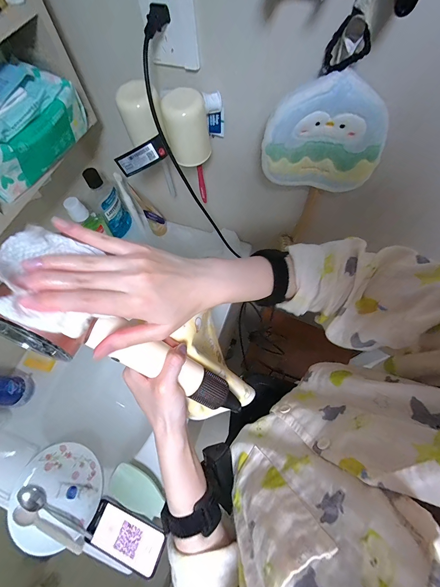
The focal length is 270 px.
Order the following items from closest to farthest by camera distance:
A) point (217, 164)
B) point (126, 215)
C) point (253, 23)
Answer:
point (253, 23) → point (217, 164) → point (126, 215)

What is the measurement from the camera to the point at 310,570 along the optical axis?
189mm

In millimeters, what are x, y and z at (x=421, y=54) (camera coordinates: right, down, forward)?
(228, -270, 300)

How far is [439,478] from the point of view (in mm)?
175

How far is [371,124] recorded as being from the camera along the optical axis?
1.263 ft

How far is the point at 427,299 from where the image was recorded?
0.259 m

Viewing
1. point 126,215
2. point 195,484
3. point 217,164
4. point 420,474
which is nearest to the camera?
point 420,474

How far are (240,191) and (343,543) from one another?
0.645 metres

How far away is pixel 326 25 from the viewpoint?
1.075 feet

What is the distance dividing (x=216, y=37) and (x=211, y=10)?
32 mm

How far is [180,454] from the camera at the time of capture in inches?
10.67

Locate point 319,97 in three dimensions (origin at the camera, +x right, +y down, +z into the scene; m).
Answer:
(0.139, -0.274, 0.371)

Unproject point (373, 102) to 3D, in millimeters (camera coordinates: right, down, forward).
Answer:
(211, -263, 365)

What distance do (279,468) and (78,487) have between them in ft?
1.690

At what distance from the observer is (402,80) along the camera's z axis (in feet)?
1.194

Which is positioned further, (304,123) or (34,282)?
(304,123)

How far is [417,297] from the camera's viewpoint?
10.53 inches

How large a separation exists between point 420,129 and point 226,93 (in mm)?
348

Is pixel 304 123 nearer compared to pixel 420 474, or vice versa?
pixel 420 474

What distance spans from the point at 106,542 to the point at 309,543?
526 mm

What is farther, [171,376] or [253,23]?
[253,23]

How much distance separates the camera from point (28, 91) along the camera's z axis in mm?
397

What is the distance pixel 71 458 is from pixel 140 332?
0.571 m
